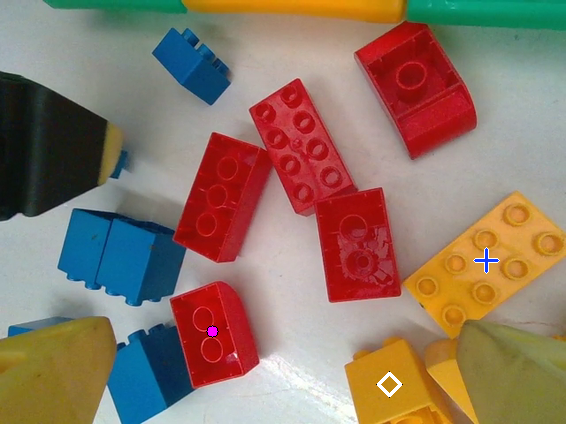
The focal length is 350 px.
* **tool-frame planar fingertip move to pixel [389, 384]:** 4.4 centimetres to the right, 5.8 centimetres down
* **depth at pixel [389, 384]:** 14.5 centimetres
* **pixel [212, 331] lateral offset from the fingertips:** 3.8 centimetres to the left
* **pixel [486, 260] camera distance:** 14.9 centimetres
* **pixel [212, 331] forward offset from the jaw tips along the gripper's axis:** 6.3 centimetres
